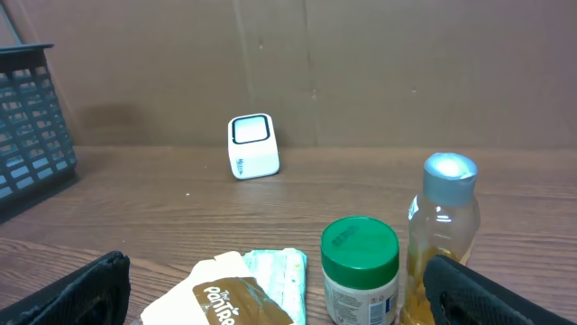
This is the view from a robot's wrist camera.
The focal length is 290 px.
Teleop here, how wide is the scanner so I can set the jaws in m? Answer: 0.089 metres
Ranking the jar and the scanner by distance from the camera, which comes out farther? Answer: The scanner
